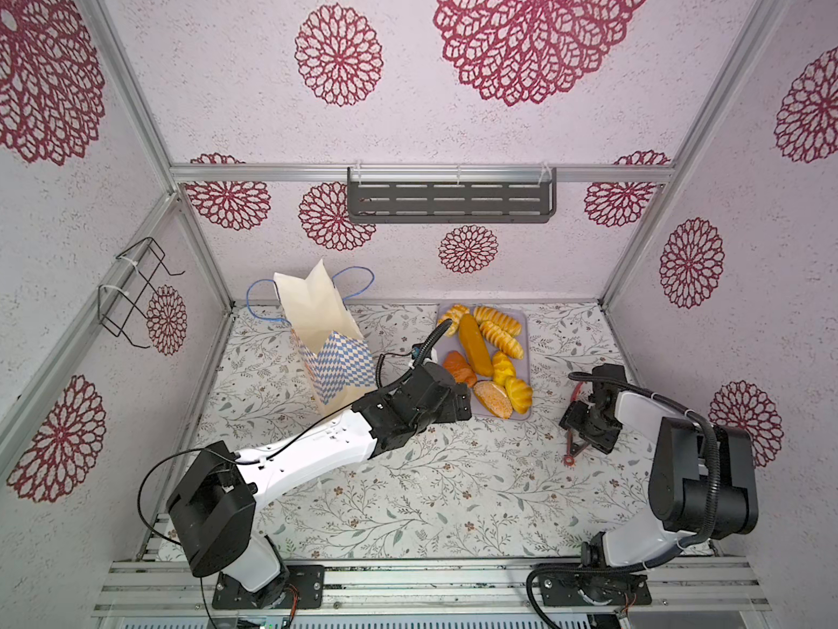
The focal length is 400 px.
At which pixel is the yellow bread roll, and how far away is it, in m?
(520, 395), 0.966 m
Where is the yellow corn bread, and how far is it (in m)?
(502, 370), 1.035 m
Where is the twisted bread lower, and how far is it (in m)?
(508, 344), 1.064 m
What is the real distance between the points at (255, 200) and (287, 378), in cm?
46.5
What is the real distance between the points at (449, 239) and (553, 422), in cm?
55.8
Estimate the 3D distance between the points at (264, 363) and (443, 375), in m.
0.65
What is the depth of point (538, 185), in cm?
95.8
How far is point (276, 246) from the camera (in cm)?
112.6
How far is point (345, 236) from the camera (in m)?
1.11
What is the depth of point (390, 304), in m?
1.24
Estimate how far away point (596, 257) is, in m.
1.17
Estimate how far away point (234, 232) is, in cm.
108.4
